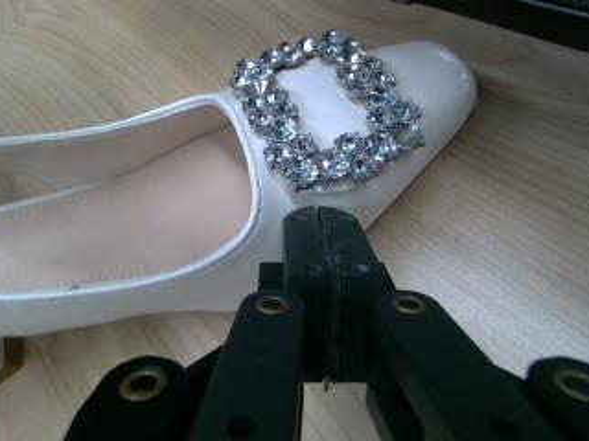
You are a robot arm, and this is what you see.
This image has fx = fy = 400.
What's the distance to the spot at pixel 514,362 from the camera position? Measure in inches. The depth is 4.2 inches.
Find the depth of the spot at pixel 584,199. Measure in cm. It's about 11.6 centimetres away.
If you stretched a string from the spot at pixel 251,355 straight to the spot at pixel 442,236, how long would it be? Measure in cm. It comes to 8.6 centimetres.
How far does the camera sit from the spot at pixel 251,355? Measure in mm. 59 millimetres, roughly.
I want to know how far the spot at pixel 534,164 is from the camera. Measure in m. It's roughly 0.125 metres from the lens.
